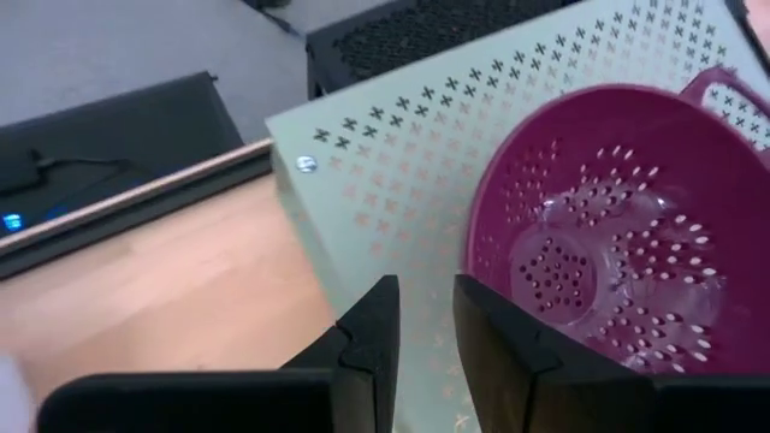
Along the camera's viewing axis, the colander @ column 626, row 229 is 20 centimetres out.
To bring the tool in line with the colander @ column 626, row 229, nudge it right.
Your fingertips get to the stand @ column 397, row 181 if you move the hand 1 centimetre left, 1 centimetre up and 10 centimetres forward.
